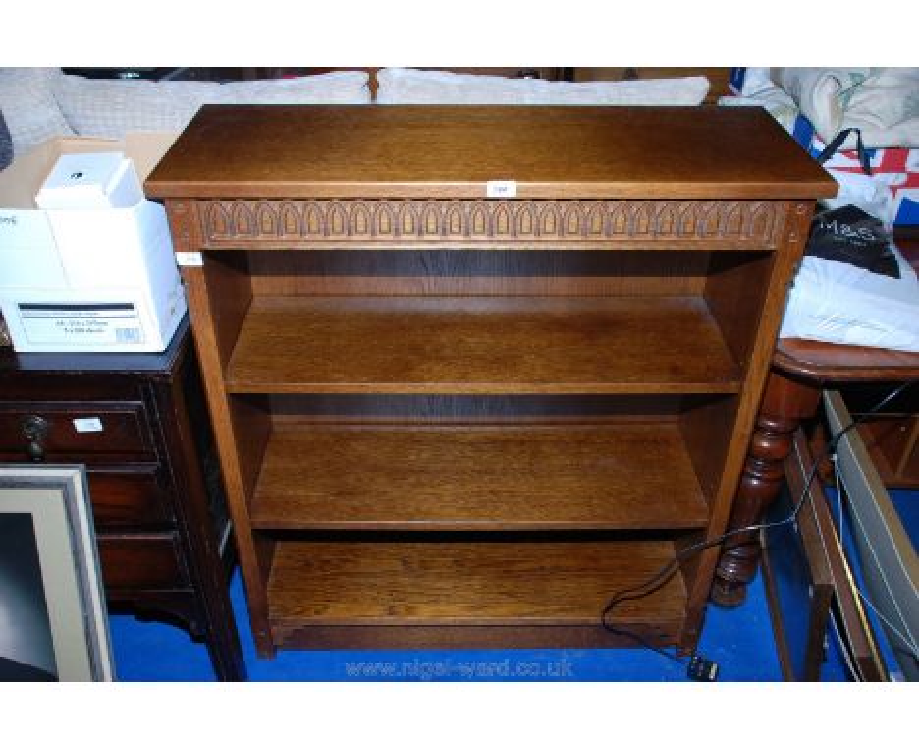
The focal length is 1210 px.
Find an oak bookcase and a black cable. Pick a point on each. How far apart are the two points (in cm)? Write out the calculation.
Oak bookcase: pixel (484, 354), depth ~ 173.9 cm
Black cable: pixel (719, 539), depth ~ 183.6 cm
Difference in the image plane ~ 45.4 cm
Depth difference = 183.6 - 173.9 = 9.7 cm
Distance = sqrt(difference in the image plane**2 + depth difference**2) = sqrt(45.4**2 + 9.7**2) = 46.4 cm
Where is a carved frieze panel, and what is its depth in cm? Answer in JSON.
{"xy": [491, 223], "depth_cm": 153.8}
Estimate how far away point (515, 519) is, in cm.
183.0
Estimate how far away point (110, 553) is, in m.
1.75
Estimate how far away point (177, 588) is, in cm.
179.1
